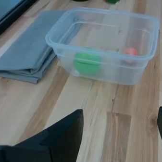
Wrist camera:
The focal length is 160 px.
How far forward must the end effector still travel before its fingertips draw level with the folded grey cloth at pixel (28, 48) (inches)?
10.1 in forward.

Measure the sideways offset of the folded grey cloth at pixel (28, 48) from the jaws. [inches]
About 7.1 in left.

